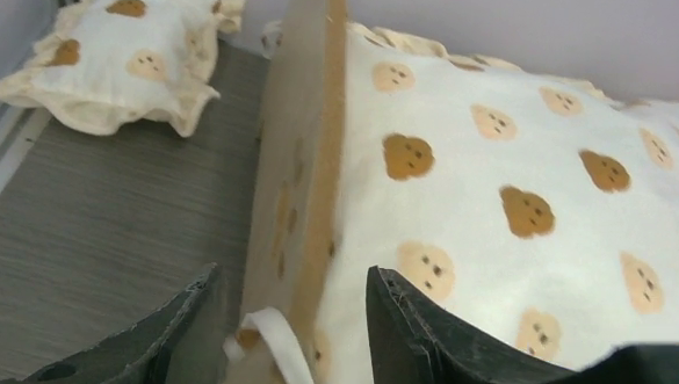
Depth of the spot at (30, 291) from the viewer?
Roughly 0.382 meters
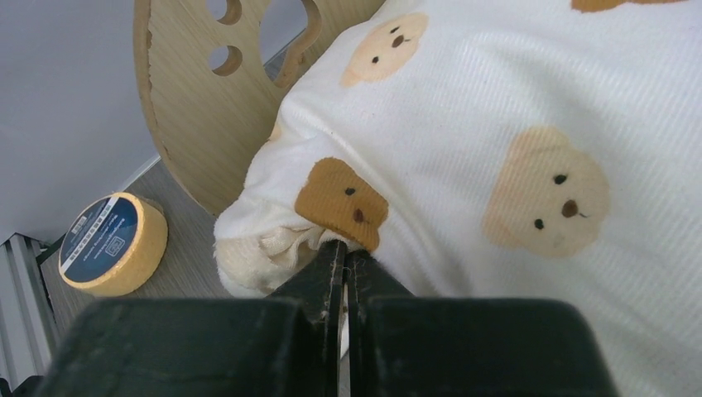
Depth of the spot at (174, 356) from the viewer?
Roughly 0.031 meters
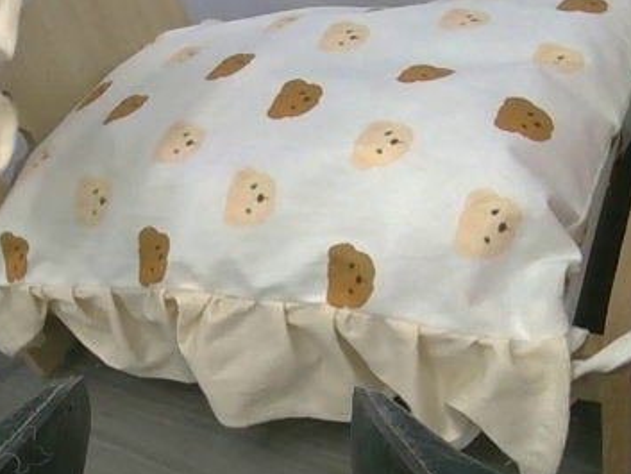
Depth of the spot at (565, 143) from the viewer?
Roughly 0.462 meters
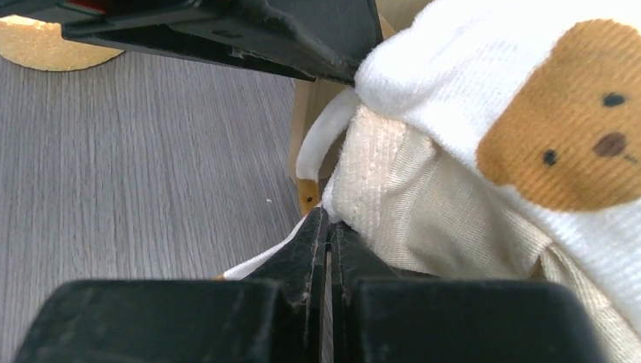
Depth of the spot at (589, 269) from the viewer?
Roughly 0.070 meters
